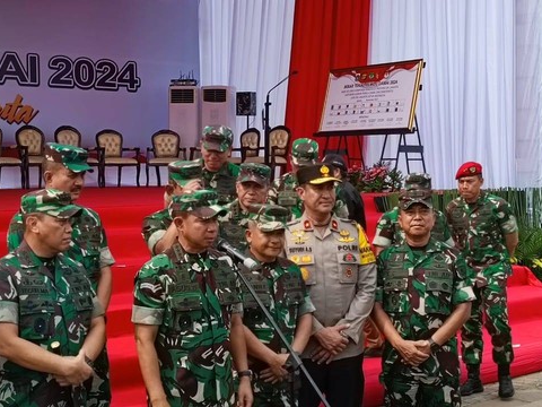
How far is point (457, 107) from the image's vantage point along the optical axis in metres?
12.8

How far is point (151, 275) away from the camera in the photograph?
356 centimetres

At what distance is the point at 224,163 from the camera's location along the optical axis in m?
5.34

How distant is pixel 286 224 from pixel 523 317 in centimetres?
496

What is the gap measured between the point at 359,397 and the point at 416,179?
1356 millimetres

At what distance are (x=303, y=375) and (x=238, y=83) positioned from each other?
1066 cm

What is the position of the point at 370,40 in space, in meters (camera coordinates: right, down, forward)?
(1.52, -2.49, 13.72)

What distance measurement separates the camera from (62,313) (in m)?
3.44

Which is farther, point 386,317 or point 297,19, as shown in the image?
point 297,19

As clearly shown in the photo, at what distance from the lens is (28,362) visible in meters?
3.28

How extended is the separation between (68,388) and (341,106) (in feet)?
32.4

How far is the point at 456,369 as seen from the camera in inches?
187

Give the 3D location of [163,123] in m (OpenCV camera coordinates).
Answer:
(-1.78, -1.32, 14.80)

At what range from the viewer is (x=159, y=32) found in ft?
49.0

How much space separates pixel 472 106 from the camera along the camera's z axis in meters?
12.7

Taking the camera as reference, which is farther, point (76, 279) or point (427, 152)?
point (427, 152)

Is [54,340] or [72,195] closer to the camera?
[54,340]

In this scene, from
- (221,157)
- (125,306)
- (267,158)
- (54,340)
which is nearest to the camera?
(54,340)

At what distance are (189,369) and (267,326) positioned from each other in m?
0.84

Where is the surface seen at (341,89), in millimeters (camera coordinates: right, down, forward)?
(1022, -1644, 13036)

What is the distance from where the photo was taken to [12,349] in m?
3.27

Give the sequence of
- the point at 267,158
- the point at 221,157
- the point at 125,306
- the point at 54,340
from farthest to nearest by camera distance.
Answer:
the point at 267,158 > the point at 125,306 > the point at 221,157 > the point at 54,340

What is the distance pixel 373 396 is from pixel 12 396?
11.2ft
